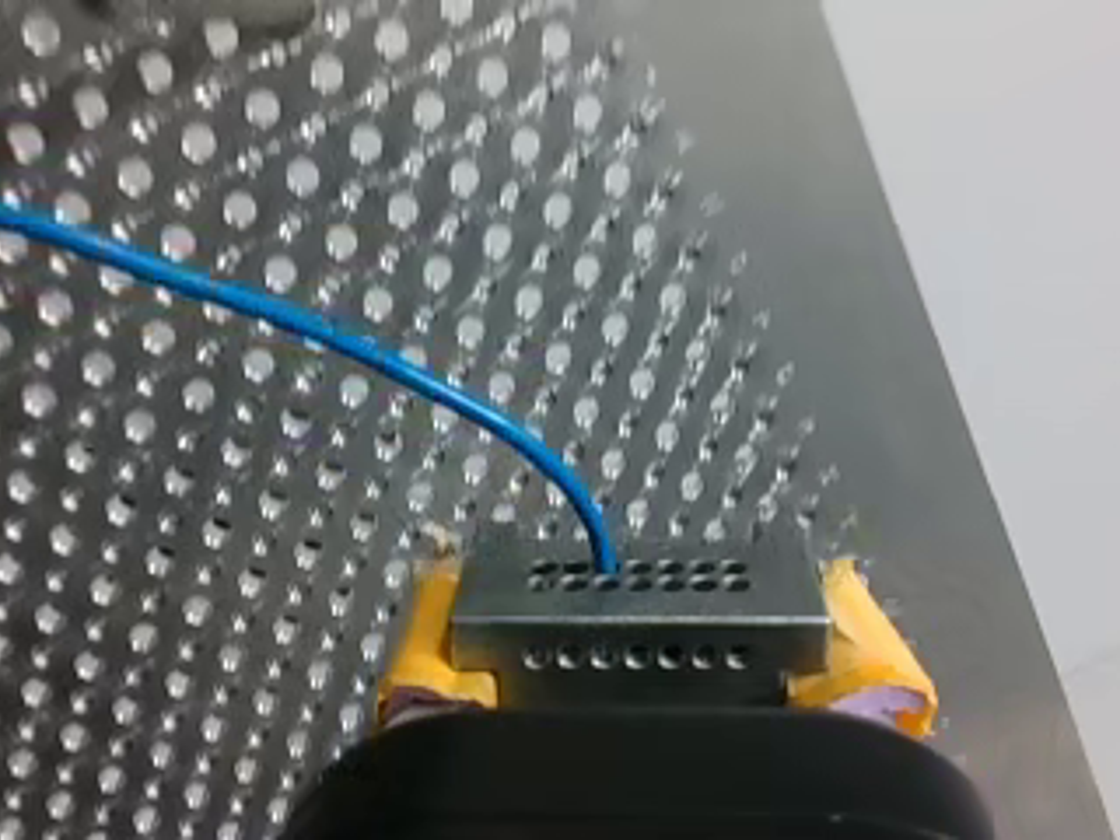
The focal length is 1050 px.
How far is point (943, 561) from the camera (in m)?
0.38
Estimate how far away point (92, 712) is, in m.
0.35
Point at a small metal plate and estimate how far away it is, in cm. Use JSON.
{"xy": [684, 631], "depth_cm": 11.1}
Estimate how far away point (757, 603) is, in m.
0.11
